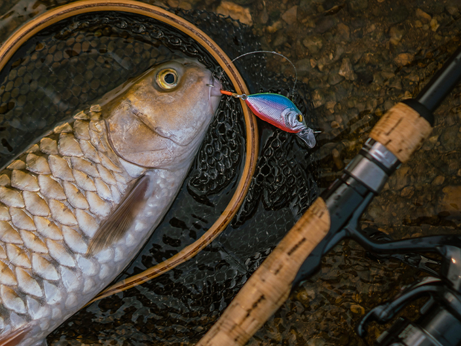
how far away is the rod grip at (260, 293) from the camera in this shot 27.9 centimetres
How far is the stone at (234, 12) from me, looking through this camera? 36.5 centimetres
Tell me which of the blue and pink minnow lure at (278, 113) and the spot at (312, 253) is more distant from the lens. the blue and pink minnow lure at (278, 113)
